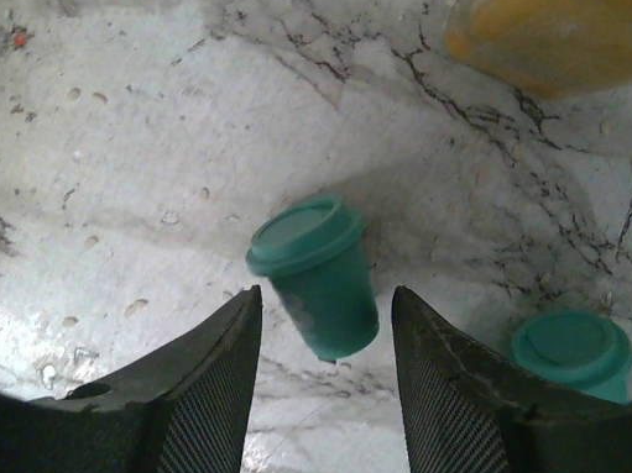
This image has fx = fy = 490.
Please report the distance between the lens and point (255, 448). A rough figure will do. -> 18 cm.
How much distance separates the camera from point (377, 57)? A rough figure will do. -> 15 cm.
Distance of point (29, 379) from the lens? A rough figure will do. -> 18 cm.
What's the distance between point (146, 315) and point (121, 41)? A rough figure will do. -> 9 cm.
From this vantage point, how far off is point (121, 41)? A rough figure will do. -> 15 cm.
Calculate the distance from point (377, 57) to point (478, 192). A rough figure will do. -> 5 cm.
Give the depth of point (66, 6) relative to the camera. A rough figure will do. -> 15 cm.
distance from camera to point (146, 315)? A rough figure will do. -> 17 cm.
